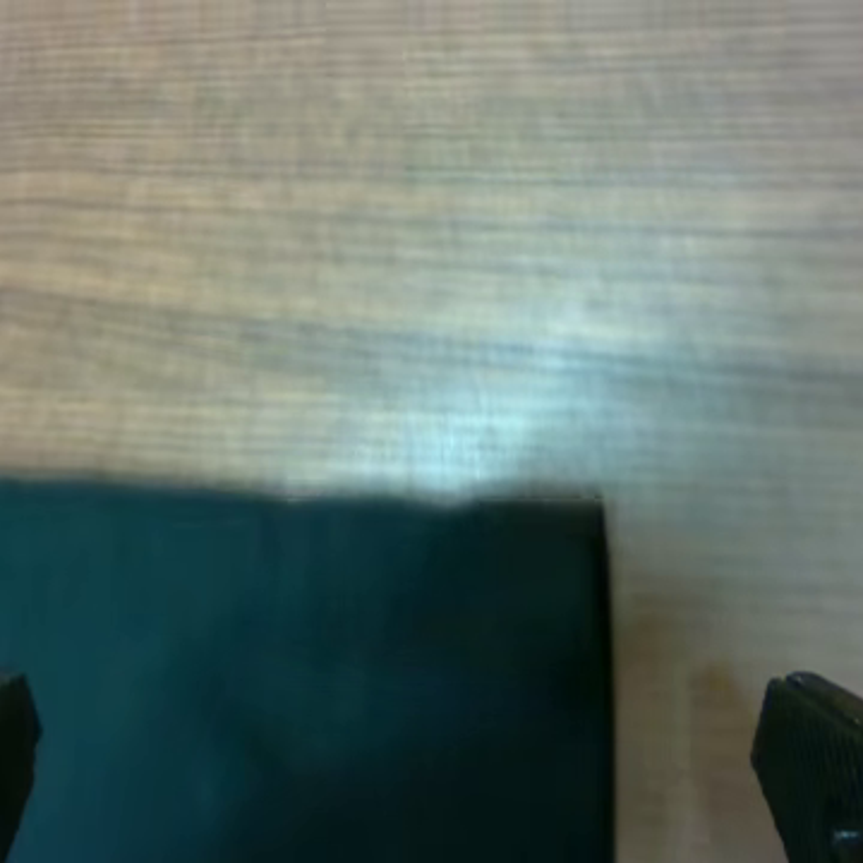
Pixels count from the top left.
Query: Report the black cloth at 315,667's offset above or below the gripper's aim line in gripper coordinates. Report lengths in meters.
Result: It's 0.026 meters down.
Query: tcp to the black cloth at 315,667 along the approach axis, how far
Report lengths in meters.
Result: About 0.037 meters.
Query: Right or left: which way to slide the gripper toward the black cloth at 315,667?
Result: Easy: left.
